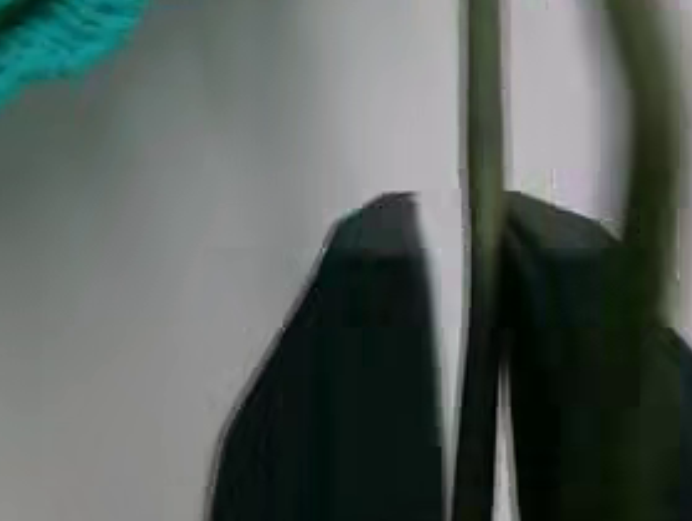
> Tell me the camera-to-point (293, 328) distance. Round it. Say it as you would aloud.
three inches
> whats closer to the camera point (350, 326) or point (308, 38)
point (350, 326)
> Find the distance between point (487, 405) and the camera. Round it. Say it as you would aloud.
three inches
